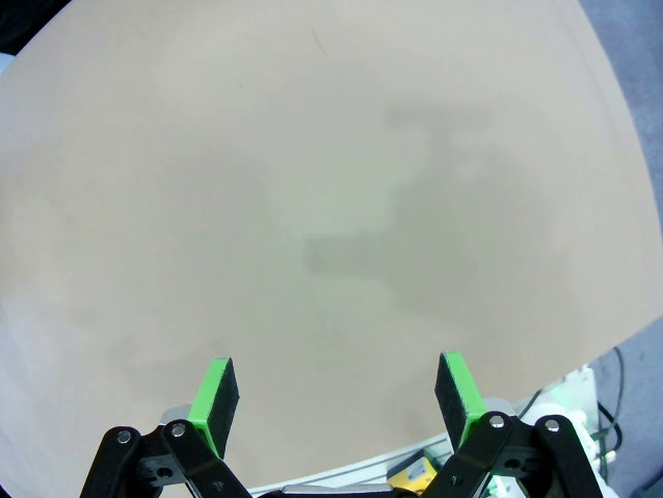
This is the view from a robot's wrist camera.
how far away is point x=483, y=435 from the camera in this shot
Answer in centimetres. around 8.3 centimetres
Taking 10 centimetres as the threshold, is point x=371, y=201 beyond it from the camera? yes
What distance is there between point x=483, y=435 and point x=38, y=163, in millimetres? around 450 millimetres
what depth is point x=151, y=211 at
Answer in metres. around 0.317 metres
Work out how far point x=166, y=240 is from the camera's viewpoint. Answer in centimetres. around 32.1 centimetres
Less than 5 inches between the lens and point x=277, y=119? no
